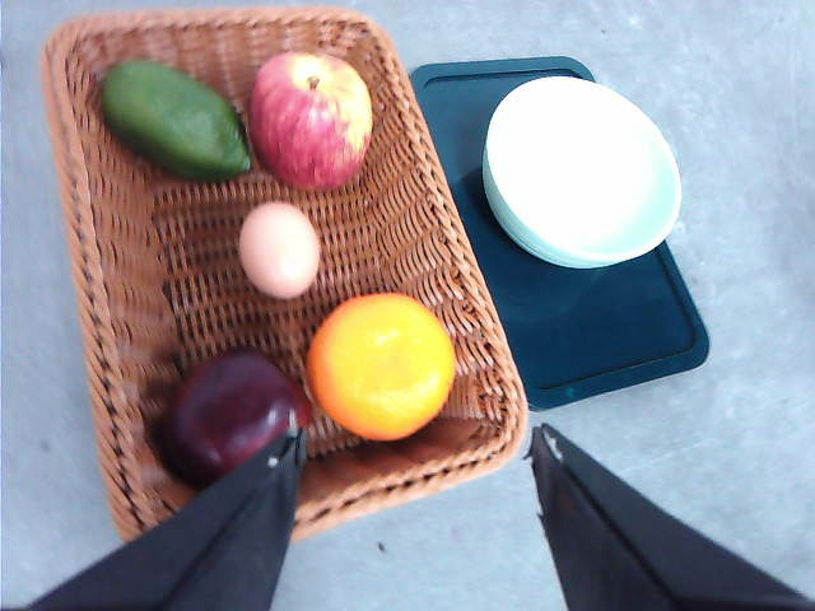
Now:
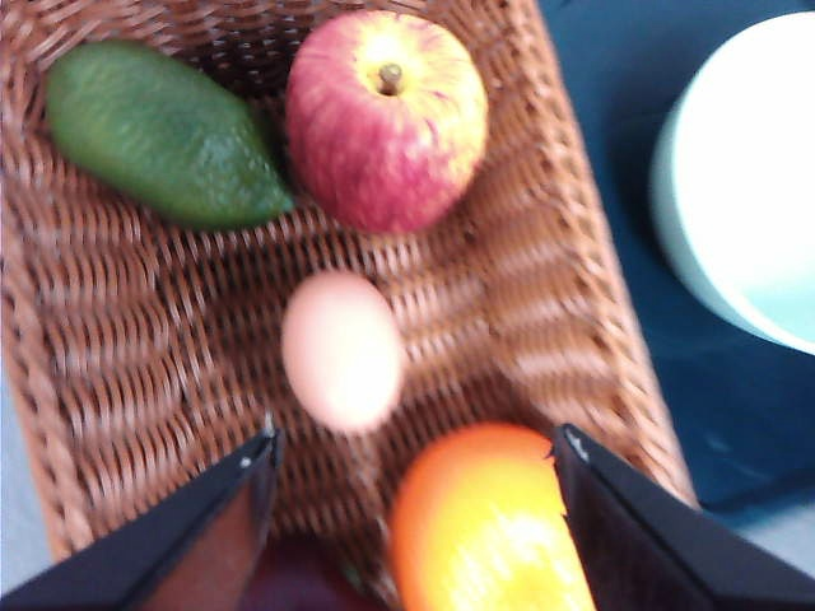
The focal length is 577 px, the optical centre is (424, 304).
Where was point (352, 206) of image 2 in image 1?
[289, 154]
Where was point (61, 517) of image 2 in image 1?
[90, 308]
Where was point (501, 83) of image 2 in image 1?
[383, 106]
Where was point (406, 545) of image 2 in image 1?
[319, 349]
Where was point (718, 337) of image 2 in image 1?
[540, 282]
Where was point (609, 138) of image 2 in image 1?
[461, 158]
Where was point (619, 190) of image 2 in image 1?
[469, 188]
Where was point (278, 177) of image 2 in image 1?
[242, 144]
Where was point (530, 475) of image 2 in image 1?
[399, 304]
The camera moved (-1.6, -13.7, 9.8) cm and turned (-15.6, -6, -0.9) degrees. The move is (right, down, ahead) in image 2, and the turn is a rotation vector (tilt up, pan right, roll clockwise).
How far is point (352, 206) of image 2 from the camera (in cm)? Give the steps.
Match in image 1: (289, 154)
Lens distortion: small
Without the rotation = (289, 154) rotated by (15.6, 6, 0.9) degrees = (344, -28)
Shift in y = -28 - 206 = -234 px
Pixels from centre = -28 - 304 = -332 px
Depth = (focal length · move down - pixels from centre · move ahead) / shift = (577 · (-13.7) - (-332) · 9.8) / (-234) = (-7904.9 - (-3253.6)) / (-234) = -4651.3 / (-234) = 19.9 cm
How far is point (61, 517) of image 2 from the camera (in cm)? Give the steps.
Match in image 1: (90, 308)
Lens distortion: small
Without the rotation = (90, 308) rotated by (15.6, 6, 0.9) degrees = (157, 146)
Shift in y = 146 - 517 = -371 px
Pixels from centre = 146 - 304 = -158 px
Depth = (focal length · move down - pixels from centre · move ahead) / shift = (577 · (-13.7) - (-158) · 9.8) / (-371) = (-7904.9 - (-1548.4)) / (-371) = -6356.5 / (-371) = 17.1 cm
